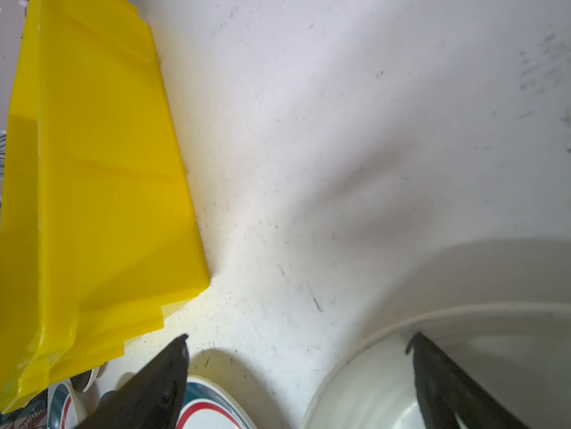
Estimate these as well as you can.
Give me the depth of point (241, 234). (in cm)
approximately 18 centimetres
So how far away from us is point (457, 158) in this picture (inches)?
approximately 4 inches
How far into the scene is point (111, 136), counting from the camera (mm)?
approximately 189 millimetres
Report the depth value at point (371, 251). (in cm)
approximately 12 centimetres
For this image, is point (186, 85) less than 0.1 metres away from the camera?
nope
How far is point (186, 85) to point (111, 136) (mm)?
approximately 92 millimetres
